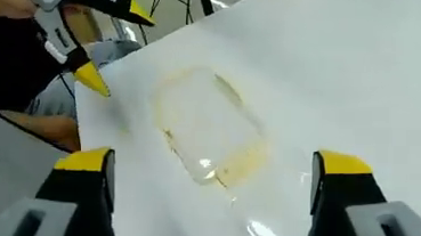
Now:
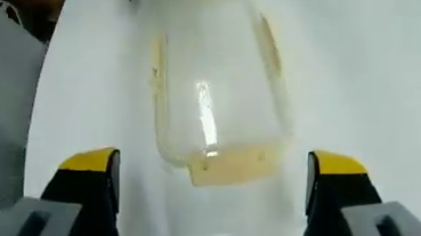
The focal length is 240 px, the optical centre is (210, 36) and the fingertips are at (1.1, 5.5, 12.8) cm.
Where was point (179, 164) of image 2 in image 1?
[210, 181]
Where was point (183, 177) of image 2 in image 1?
[215, 185]
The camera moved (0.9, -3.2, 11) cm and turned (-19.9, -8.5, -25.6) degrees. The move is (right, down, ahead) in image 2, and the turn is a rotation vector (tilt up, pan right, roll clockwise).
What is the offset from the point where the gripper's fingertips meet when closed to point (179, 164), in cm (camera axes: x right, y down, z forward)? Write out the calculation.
In image 1: (210, 181)
Lens distortion: too large to triangulate
Estimated depth ~ 16.2 cm
Right of the camera ~ -2.4 cm
Down from the camera ~ 9.7 cm
Offset = (right, down, depth) - fingertips = (-2.4, 9.7, 16.2) - (1.1, 5.5, 12.8) = (-3.5, 4.2, 3.4) cm
Between the fingers? no
